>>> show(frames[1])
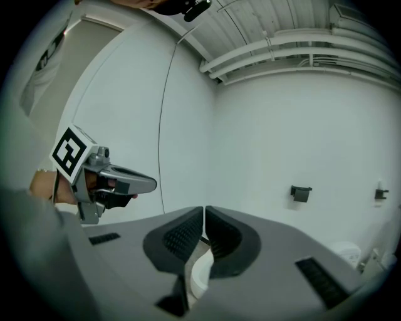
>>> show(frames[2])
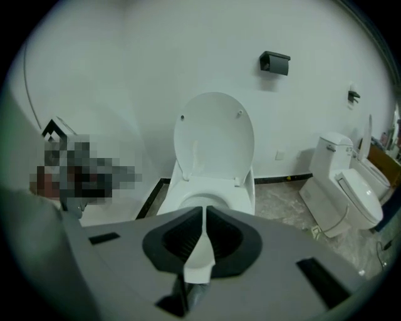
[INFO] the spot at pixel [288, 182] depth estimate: 848 mm
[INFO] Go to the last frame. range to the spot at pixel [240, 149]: 377 mm
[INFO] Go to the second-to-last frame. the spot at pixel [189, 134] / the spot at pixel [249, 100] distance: 928 mm
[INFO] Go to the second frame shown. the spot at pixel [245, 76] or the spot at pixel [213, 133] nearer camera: the spot at pixel [213, 133]
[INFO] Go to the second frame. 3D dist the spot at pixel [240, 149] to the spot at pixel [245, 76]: 511 mm
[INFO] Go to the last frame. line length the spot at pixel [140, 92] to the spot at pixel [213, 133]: 720 mm
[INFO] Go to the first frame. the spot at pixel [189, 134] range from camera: 1041 mm
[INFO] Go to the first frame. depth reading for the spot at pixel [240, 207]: 970 mm
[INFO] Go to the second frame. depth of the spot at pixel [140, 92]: 584 mm
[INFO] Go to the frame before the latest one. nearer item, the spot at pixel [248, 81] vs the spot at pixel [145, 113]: the spot at pixel [145, 113]
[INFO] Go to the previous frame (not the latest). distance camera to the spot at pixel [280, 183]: 764 mm
